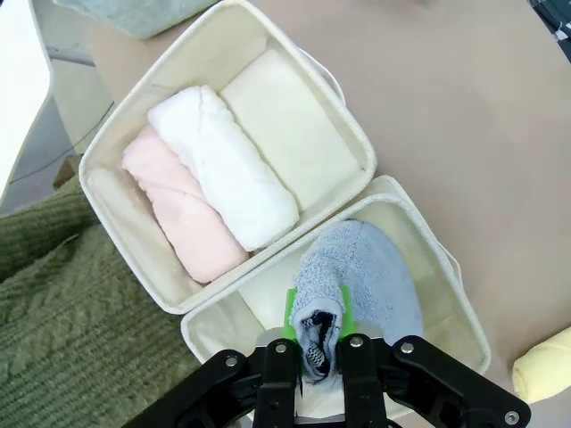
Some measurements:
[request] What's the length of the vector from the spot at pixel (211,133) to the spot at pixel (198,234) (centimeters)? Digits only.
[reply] 12.0
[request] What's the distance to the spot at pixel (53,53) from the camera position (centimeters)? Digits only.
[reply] 70.6
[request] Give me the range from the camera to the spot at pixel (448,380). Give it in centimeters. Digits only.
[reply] 8.2
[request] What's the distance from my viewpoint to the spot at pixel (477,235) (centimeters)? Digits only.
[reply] 36.1
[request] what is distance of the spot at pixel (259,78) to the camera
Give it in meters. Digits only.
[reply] 0.393
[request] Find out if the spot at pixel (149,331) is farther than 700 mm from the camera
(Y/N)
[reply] N
